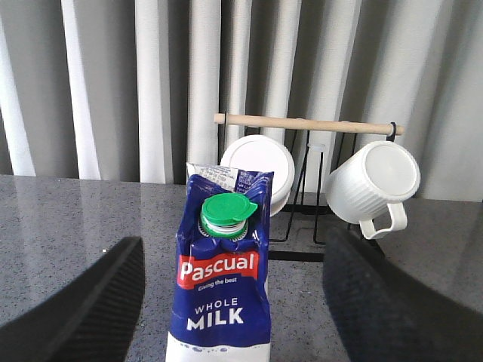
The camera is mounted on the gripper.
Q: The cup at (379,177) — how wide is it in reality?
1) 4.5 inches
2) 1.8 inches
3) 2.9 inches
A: 1
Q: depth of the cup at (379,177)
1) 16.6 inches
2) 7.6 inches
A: 1
